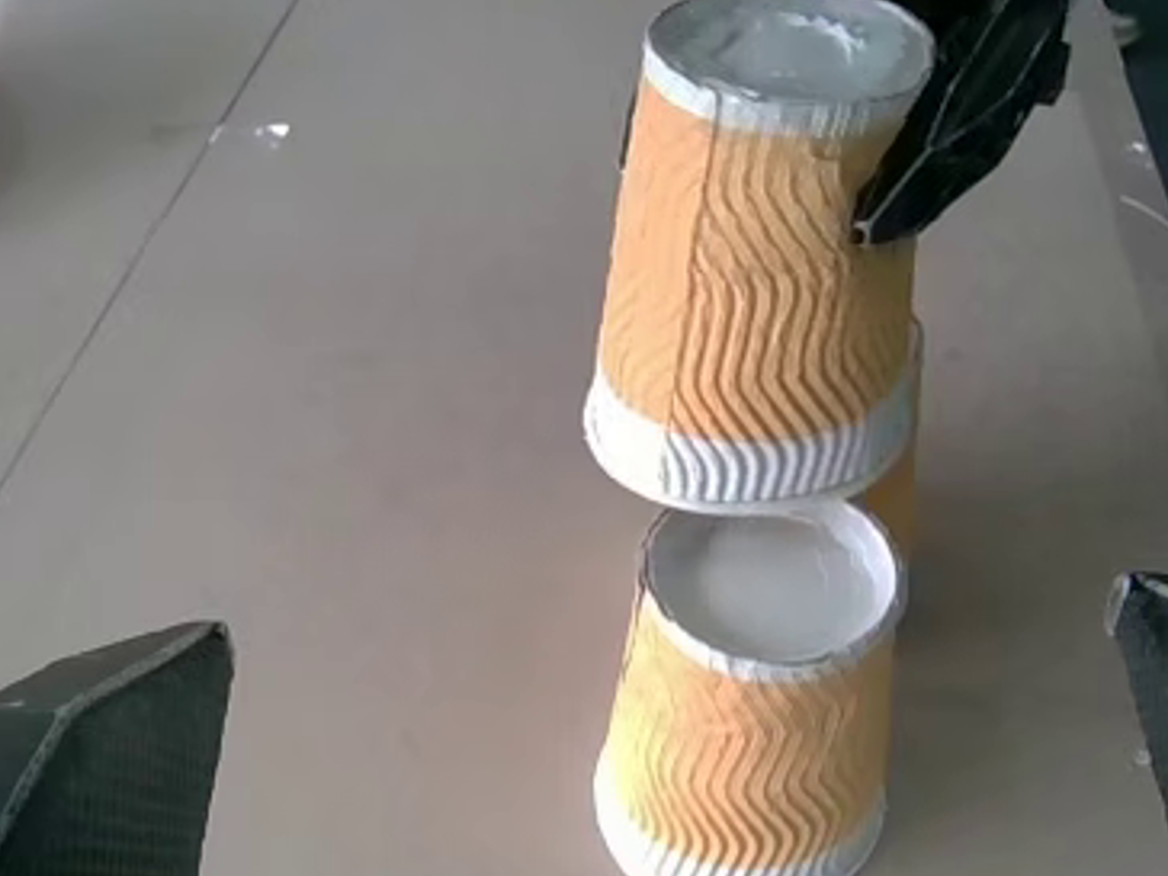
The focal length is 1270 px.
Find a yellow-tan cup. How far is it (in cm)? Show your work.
Pixel: (739, 781)
Opposite edges: (617, 696), (886, 717)
Apparent size = sqrt((886 - 617)**2 + (717 - 696)**2) = 270 px
Physical size ~ 5.8 cm
Distance = focal length * physical size / apparent size = 1270 * 5.8 / 270 = 27.3 cm
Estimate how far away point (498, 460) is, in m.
0.399
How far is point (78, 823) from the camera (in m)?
0.072
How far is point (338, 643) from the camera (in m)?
0.352
